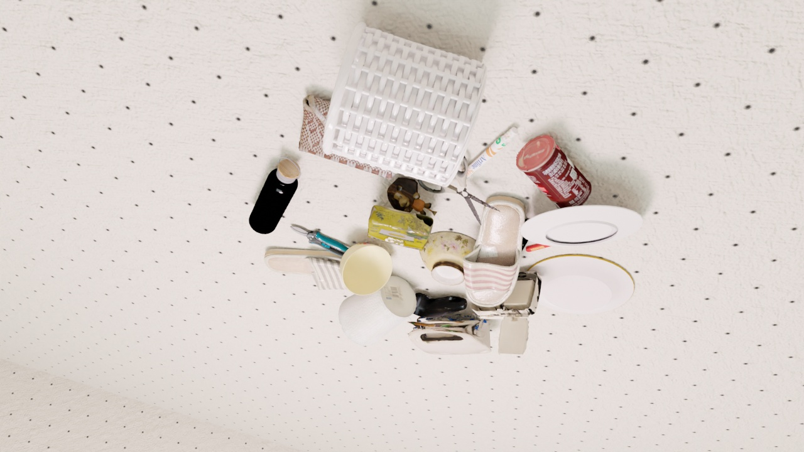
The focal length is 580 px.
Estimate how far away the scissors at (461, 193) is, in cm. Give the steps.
Opposite edges: (463, 158), (497, 211)
Real size parallel to the image plane: about 11.3 cm
Size in pixels = sqrt((497 - 463)^2 + (211 - 158)^2) = 63 px
Distance = focal length * real size / size in pixels = 580 * 11.3 / 63 = 104.0 cm
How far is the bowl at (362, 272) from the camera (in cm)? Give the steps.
Opposite edges: (340, 269), (392, 269)
Real size parallel to the image plane: about 11.6 cm
Size in pixels = 392 - 340 = 52 px
Distance = focal length * real size / size in pixels = 580 * 11.6 / 52 = 129.4 cm
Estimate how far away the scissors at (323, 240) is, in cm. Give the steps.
Opposite edges: (290, 226), (347, 250)
Real size parallel to the image plane: about 13.8 cm
Size in pixels = sqrt((347 - 290)^2 + (250 - 226)^2) = 62 px
Distance = focal length * real size / size in pixels = 580 * 13.8 / 62 = 129.1 cm
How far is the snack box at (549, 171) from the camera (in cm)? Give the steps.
Opposite edges: (526, 143), (584, 202)
Real size parallel to the image plane: about 13.7 cm
Size in pixels = sqrt((584 - 526)^2 + (202 - 143)^2) = 83 px
Distance = focal length * real size / size in pixels = 580 * 13.7 / 83 = 95.7 cm
